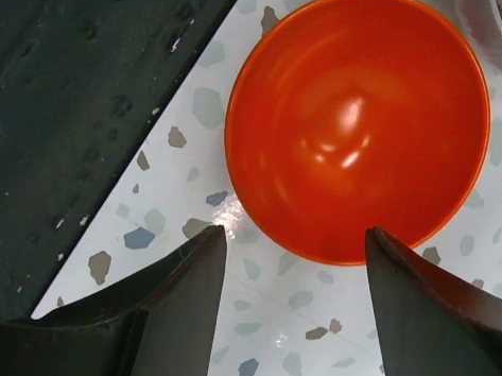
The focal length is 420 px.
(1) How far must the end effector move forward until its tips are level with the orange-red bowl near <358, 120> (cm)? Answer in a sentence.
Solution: In the gripper's forward direction, the gap from the tips to the orange-red bowl near <358, 120> measures 7 cm.
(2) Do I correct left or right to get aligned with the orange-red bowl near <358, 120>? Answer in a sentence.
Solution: The side of the gripper that the orange-red bowl near <358, 120> is on is the right.
